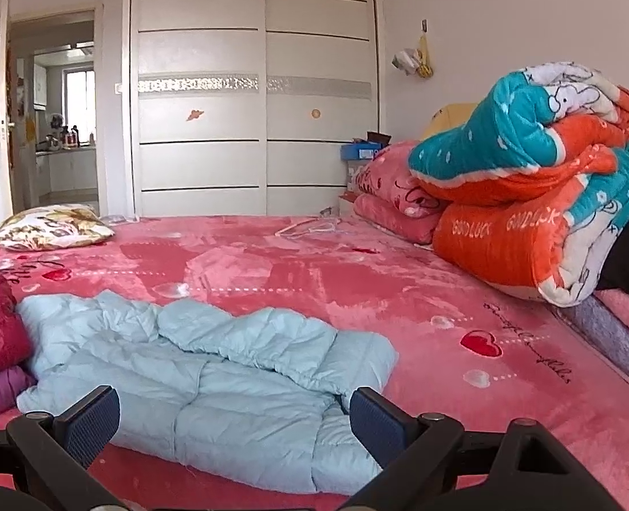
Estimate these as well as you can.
- Camera-to-point (240, 44) range? (Unit: feet)
- Roughly 8ft from the viewpoint.
- In this picture, how far from the camera is point (314, 175)? (Unit: feet)
- Somewhere near 9ft.
- Is point (512, 136) nearer the camera than point (18, 42) is?
- Yes.
- Does the camera see point (41, 45) at a greater distance than point (112, 480)?
- Yes.
- Camera-to-point (265, 197) range? (Unit: feet)
- The depth is 9ft.
- Roughly how far is point (18, 42) from point (112, 480) in the actual scene? (Unit: feet)
- I get 12ft.
